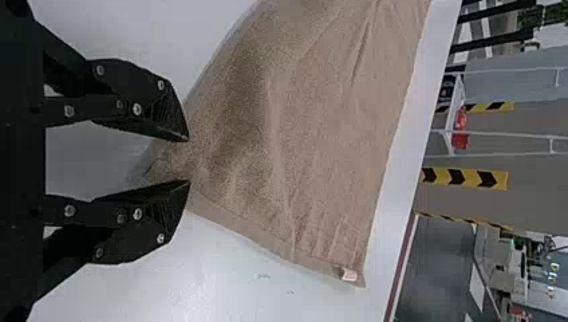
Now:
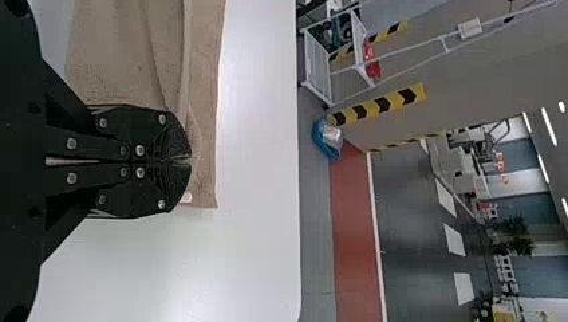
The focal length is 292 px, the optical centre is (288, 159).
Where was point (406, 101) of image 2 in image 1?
[483, 184]
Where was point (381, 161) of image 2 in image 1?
[425, 227]
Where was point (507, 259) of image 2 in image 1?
out of view
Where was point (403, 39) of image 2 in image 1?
[504, 121]
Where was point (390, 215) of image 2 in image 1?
[416, 284]
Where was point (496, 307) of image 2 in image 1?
out of view
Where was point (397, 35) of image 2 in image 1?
[497, 114]
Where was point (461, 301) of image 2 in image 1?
out of view
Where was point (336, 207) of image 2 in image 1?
hidden
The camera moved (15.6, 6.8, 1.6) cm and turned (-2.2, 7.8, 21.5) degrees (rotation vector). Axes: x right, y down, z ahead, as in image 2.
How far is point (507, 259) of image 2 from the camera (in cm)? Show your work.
Same point in image 1: out of view, so can't triangulate
Depth ≈ 1190.2 cm
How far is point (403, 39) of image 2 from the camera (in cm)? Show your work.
Same point in image 1: (504, 121)
Lens distortion: small
With the camera's turn undone = (504, 121) rotated by (2.2, -7.8, -21.5) degrees = (422, 49)
Disparity in x = 422 − 403 = 19 px
Pixels from centre = 422 − 288 = 134 px
Depth = (focal length × move right − pixels from centre × move ahead) ÷ disparity = (292 × 15.6 − 134 × 1.6) ÷ 19 = (4555.2 − 214.4) ÷ 19 = 4340.8 ÷ 19 = 228.5 cm
